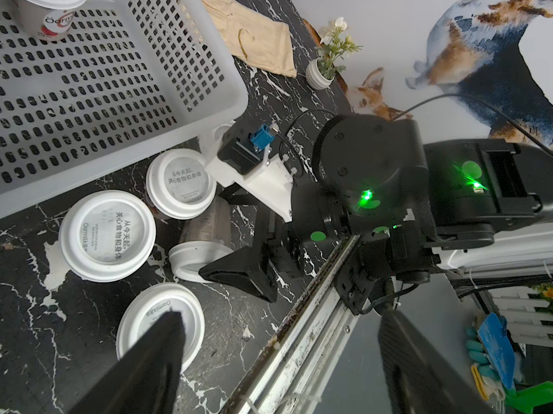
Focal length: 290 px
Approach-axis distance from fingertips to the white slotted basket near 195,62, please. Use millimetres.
322 millimetres.
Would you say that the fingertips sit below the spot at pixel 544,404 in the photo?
No.
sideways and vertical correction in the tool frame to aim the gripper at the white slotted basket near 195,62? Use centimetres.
Left by 11.5 centimetres, up by 3.3 centimetres.
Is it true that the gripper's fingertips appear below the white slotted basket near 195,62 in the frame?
Yes.
